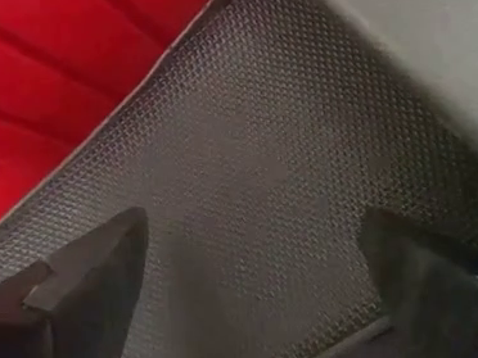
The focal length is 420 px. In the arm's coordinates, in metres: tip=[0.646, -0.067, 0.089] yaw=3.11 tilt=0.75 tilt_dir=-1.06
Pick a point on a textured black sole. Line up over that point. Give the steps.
Textured black sole: pixel (263, 175)
Where the gripper would land: (270, 232)
Error right in the image ≈ 0.000 m
Error up in the image ≈ 0.015 m
Image right, in the arm's axes = (cos(yaw), sin(yaw)) = (cos(3.11), sin(3.11)) = (-1.000, 0.032)
Image up, in the arm's axes = (-sin(yaw), cos(yaw)) = (-0.032, -1.000)
Move = error right · image right + error up · image up = 0.000 · (-1.000, 0.032) + 0.015 · (-0.032, -1.000) = (0.000, -0.015) m
New position = tip + move = (0.646, -0.067) + (0.000, -0.015) = (0.646, -0.082) m
Length of the move = √(0.000² + (-0.015)²) = 0.015 m
Already lined up (within 0.02 m)? 0.015 < 0.02, so yes
